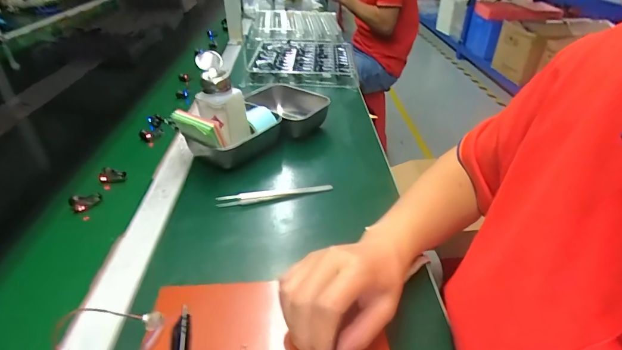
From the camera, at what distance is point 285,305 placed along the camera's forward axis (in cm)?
26.7

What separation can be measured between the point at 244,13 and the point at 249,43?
1.559ft

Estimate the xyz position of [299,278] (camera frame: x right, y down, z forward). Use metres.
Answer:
(-0.008, 0.080, 0.278)

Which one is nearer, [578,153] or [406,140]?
[578,153]

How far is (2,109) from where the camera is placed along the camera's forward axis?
65.3 cm

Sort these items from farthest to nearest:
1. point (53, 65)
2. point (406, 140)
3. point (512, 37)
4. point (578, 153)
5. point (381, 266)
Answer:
point (512, 37) > point (406, 140) > point (53, 65) > point (381, 266) > point (578, 153)

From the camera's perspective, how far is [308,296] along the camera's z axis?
25.4cm

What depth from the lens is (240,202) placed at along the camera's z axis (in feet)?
1.518

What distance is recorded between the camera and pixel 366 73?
149.2cm

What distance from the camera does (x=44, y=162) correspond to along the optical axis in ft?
4.302

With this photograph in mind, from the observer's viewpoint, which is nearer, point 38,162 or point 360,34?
point 38,162

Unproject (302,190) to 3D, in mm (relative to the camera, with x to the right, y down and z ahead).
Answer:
(-11, 21, 484)

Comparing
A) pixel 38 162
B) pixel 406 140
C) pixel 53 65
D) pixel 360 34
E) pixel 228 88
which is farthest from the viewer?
pixel 406 140

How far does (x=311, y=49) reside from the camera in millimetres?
935

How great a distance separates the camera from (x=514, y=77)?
2159 millimetres

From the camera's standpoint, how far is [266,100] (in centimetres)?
66.6

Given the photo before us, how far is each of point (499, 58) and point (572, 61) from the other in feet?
7.460

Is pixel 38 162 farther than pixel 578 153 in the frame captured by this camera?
Yes

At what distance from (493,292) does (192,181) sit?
0.385m

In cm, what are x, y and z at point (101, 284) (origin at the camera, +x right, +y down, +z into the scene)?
(-21.8, 11.4, 37.6)

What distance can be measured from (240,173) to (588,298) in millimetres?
417

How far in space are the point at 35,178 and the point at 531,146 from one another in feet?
5.191

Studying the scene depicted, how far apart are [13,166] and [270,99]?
3.553 ft
